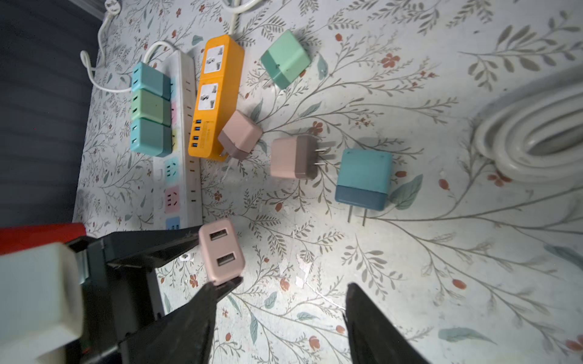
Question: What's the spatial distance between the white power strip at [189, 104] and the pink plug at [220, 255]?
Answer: 26.3 centimetres.

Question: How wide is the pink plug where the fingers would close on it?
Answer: 2.6 centimetres.

